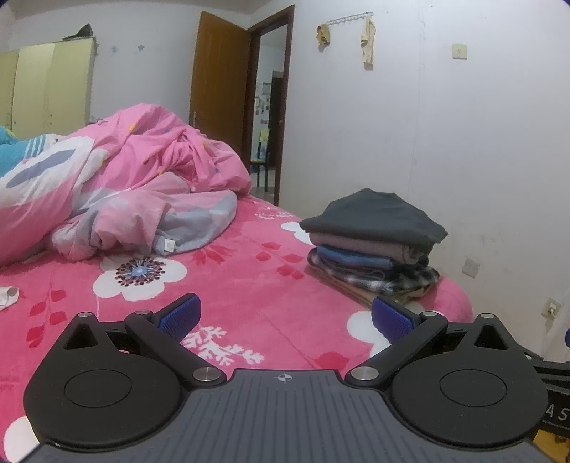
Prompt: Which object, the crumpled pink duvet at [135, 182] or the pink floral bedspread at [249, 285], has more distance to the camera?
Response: The crumpled pink duvet is further.

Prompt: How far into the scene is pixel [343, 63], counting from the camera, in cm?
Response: 147.0 centimetres.

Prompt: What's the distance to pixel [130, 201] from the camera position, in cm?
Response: Approximately 58.4 centimetres.

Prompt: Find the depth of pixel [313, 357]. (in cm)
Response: Estimated at 38.4 centimetres.

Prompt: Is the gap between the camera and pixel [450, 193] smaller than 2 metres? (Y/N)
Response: Y.

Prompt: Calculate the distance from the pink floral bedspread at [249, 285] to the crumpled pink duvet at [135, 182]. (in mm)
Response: Roughly 538 millimetres in a straight line.

